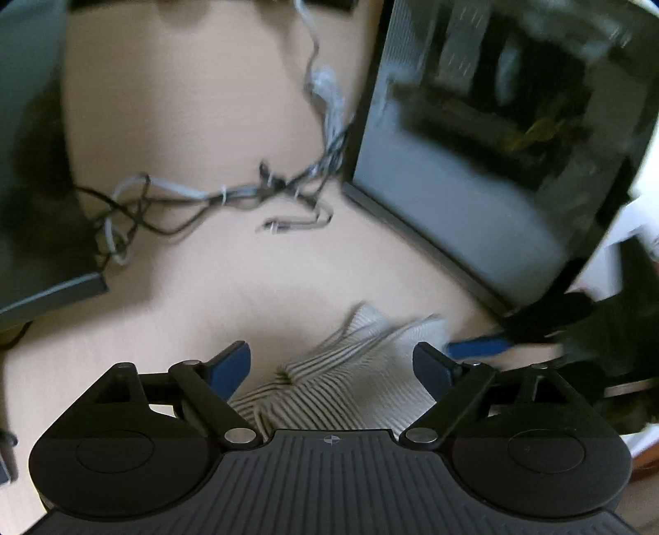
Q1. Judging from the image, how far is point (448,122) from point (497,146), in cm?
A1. Roughly 6.9 cm in a straight line.

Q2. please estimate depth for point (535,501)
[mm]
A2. 34 mm.

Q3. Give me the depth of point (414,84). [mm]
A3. Looks like 330 mm.

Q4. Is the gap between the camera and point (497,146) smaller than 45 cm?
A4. yes

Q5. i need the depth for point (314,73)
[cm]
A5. 38.7 cm from the camera.

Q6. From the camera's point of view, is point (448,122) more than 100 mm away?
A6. yes

